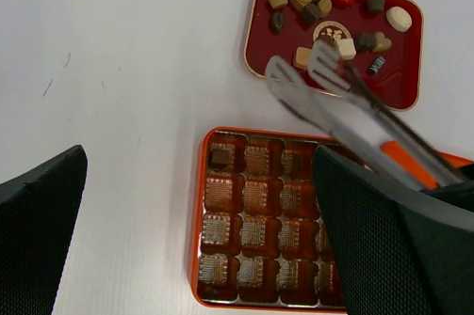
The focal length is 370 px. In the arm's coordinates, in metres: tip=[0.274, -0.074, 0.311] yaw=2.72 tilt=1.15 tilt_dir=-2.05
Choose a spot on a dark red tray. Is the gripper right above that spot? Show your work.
Dark red tray: at (396, 83)
Where the gripper would land: (170, 195)
Error right in the image ≈ 0.302 m
Error up in the image ≈ 0.148 m
Image right, in the arm's axes = (cos(yaw), sin(yaw)) = (cos(2.72), sin(2.72)) = (-0.912, 0.409)
Image up, in the arm's axes = (-sin(yaw), cos(yaw)) = (-0.409, -0.912)
Move = error right × image right + error up × image up = 0.302 × (-0.912, 0.409) + 0.148 × (-0.409, -0.912) = (-0.336, -0.011) m
New position = tip + move = (0.274, -0.074) + (-0.336, -0.011) = (-0.062, -0.085) m
Length of the move = √((-0.336)² + (-0.011)²) = 0.336 m
Lined up (within 0.02 m)? 0.336 ≥ 0.02, so no
